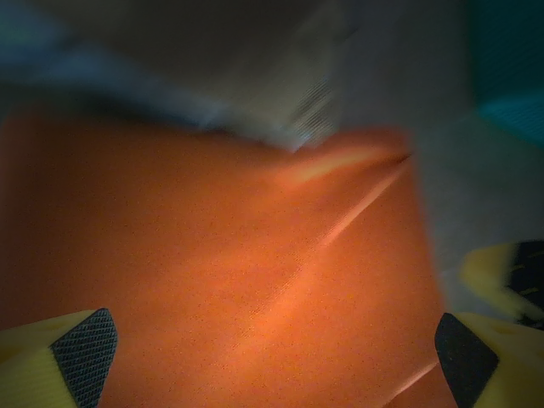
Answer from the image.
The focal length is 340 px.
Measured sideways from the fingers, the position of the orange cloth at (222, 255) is 0.04 meters to the left.
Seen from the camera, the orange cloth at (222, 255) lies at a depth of 0.22 meters.
